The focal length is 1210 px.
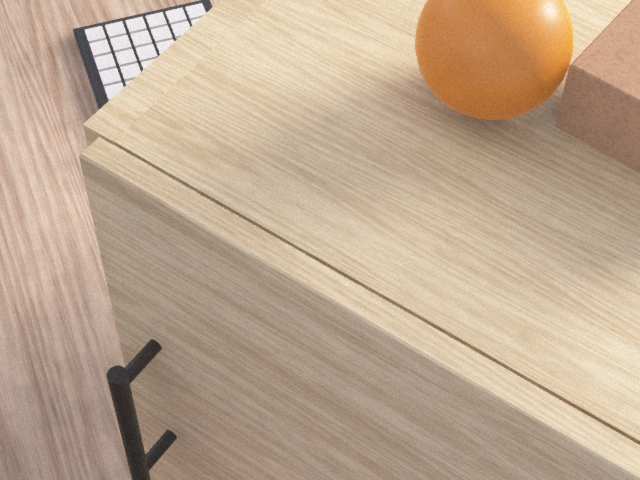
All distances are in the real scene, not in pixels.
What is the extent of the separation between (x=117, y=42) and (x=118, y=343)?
311 mm

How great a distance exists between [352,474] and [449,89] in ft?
0.664

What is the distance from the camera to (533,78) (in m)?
0.520

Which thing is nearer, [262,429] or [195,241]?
[195,241]

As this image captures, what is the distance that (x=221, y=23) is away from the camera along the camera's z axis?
1.957 feet

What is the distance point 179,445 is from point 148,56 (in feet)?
1.508

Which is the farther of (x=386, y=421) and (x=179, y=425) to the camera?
(x=179, y=425)

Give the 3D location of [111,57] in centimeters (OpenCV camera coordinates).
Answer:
(-18.6, -16.3, 107.9)

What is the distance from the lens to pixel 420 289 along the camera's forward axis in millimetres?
503

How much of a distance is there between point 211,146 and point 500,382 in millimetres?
172

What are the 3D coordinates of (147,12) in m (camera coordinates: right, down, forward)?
(-0.160, -0.211, 1.119)

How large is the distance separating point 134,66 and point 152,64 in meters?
0.506

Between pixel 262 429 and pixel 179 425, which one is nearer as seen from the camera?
pixel 262 429

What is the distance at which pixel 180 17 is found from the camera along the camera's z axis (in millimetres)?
1111

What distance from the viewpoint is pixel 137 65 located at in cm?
107.3

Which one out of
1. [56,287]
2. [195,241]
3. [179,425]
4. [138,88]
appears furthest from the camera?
[56,287]

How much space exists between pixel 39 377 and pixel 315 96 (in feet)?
1.398

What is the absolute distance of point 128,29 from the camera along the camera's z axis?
110.2 centimetres

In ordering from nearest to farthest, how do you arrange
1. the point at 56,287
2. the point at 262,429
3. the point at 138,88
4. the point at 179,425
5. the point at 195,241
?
the point at 195,241, the point at 138,88, the point at 262,429, the point at 179,425, the point at 56,287

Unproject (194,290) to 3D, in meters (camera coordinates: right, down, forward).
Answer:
(-0.059, 0.024, 0.569)

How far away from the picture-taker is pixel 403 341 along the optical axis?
488 millimetres

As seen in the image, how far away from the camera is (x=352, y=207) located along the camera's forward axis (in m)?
0.528

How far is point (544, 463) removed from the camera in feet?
1.592
